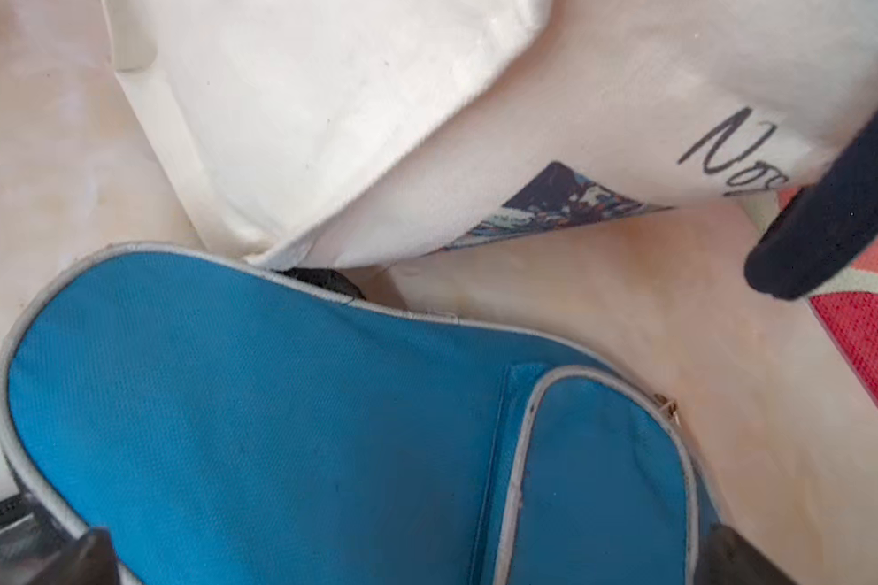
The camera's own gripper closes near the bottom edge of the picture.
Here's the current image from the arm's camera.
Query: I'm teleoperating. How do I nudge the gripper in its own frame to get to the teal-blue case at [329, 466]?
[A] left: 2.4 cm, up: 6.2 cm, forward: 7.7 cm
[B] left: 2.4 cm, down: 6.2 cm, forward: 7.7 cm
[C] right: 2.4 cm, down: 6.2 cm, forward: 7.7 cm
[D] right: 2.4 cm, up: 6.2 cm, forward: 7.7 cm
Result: B
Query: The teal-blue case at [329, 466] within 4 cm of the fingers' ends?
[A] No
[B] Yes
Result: A
